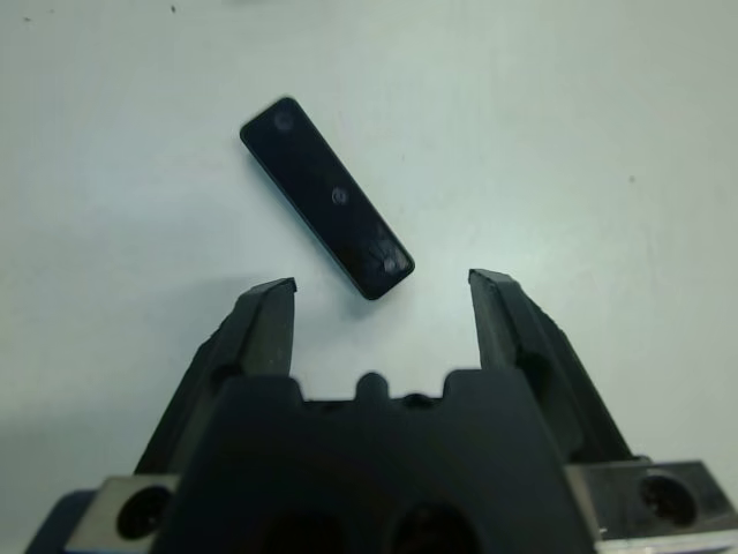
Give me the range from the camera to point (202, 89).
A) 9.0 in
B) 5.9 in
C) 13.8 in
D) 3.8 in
B
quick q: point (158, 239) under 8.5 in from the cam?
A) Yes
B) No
A
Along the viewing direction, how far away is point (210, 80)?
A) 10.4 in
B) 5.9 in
B
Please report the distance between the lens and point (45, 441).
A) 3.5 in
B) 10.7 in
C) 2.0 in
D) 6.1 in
D
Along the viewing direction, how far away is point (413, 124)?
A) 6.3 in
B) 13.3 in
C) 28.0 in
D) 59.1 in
A
